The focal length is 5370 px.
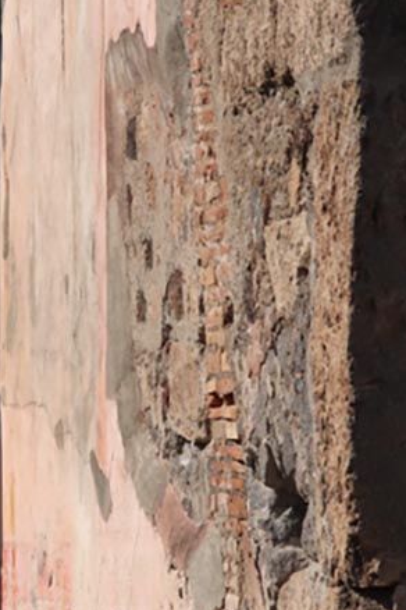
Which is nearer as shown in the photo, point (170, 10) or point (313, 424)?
point (313, 424)

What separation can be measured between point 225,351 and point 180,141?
0.76m

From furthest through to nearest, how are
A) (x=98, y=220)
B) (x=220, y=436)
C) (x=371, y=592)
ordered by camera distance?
1. (x=98, y=220)
2. (x=220, y=436)
3. (x=371, y=592)

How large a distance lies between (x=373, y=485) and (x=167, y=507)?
267cm

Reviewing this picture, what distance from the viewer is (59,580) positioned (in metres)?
13.9

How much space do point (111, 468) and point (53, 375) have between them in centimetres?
130

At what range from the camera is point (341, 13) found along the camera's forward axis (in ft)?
30.9

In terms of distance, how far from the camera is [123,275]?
41.6ft

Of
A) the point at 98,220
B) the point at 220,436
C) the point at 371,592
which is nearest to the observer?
the point at 371,592

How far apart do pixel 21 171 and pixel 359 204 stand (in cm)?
569

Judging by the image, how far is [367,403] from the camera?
931 centimetres

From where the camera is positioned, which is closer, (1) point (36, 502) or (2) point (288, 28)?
(2) point (288, 28)

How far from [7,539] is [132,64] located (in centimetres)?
299

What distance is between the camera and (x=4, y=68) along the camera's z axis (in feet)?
50.6

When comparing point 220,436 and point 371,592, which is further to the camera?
point 220,436

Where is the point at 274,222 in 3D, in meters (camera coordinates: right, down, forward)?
(0.14, -0.16, 10.19)

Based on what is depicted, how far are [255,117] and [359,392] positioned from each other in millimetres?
1199

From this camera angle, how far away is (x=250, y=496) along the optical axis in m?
10.6

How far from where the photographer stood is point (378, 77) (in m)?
9.33

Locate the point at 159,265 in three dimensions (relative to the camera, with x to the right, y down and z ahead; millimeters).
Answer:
(-98, -89, 12074)

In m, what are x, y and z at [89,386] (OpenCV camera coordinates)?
(-0.28, 0.20, 13.33)

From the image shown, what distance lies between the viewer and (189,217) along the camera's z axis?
11.6 metres

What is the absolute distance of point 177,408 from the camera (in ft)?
38.7
